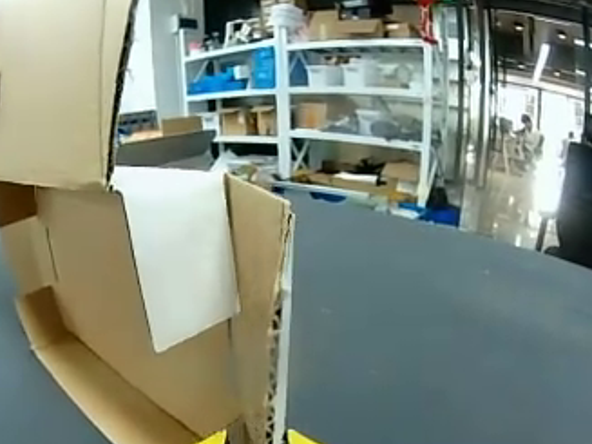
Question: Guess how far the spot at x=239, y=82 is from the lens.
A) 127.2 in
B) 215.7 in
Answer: A

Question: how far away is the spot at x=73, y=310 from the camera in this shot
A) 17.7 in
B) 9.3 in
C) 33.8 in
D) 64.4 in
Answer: B

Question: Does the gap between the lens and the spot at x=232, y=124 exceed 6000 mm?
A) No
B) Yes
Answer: A

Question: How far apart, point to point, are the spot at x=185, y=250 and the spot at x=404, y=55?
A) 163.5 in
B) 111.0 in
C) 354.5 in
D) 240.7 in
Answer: B

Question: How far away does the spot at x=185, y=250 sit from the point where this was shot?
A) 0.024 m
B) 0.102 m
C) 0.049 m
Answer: B

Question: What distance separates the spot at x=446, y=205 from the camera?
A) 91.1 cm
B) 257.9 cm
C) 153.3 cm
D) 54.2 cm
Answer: B

